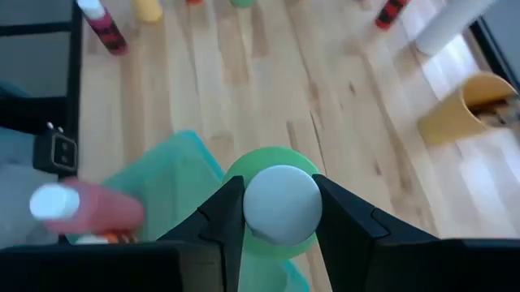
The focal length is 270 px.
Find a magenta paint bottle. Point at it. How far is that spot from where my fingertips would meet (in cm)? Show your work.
Where the fingertips would meet: at (284, 188), depth ~ 10.9 cm
Magenta paint bottle: at (98, 16), depth ~ 37.2 cm
Ahead = object depth - fingertip depth = 37.2 - 10.9 = 26.3 cm
Right of the fingertips ~ -23.7 cm
Down from the fingertips ~ -19.8 cm
Straight-line distance = sqrt(ahead**2 + right**2 + down**2) = sqrt(26.3**2 + (-23.7)**2 + (-19.8)**2) = 40.6 cm
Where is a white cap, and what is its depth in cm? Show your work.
Pixel: (54, 199)
Opposite edges: (54, 183), (54, 220)
Size in the image = 220 - 183 = 37 px
Actual size ~ 3.0 cm
Depth = focal length * actual size / size in the image = 270 * 3.0 / 37 = 21.9 cm
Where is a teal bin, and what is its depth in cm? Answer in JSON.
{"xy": [172, 179], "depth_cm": 38.5}
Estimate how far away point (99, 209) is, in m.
0.250
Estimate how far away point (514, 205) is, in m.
0.404
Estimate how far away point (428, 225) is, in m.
0.387
